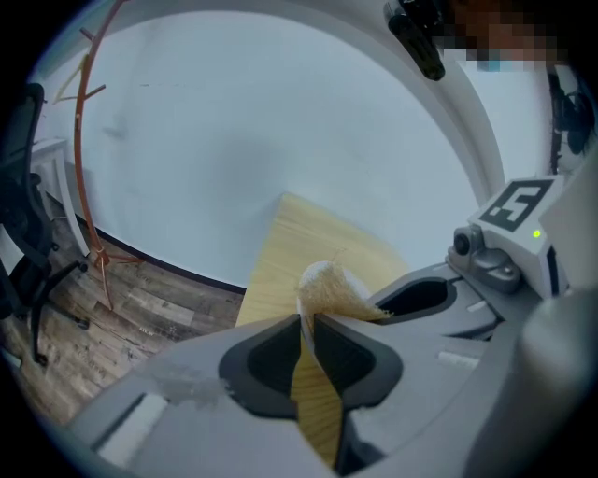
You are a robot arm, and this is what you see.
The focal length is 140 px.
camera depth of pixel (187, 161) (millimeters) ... 386
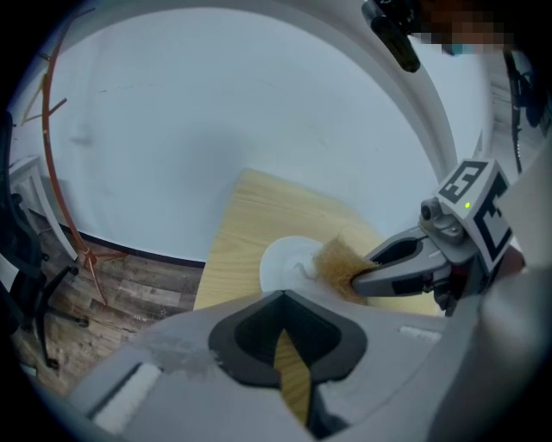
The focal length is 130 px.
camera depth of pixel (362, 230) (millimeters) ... 404
